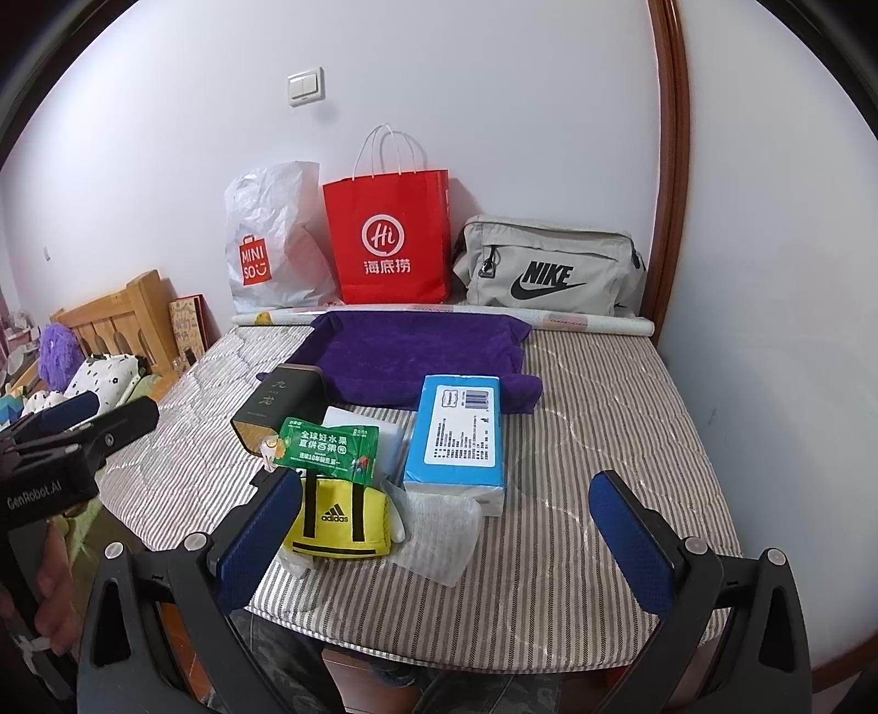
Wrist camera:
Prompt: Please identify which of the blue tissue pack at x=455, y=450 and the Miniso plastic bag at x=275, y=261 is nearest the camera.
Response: The blue tissue pack is closest.

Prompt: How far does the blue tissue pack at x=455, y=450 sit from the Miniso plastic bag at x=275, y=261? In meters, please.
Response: That's roughly 0.533 meters.

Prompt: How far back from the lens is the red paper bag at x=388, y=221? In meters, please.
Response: It's about 0.588 meters away.

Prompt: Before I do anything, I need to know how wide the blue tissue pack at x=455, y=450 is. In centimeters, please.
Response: Approximately 8.8 centimeters.

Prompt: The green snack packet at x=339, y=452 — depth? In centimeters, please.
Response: Roughly 31.2 centimeters from the viewpoint.

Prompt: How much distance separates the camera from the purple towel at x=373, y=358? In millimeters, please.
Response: Estimated at 537 millimeters.

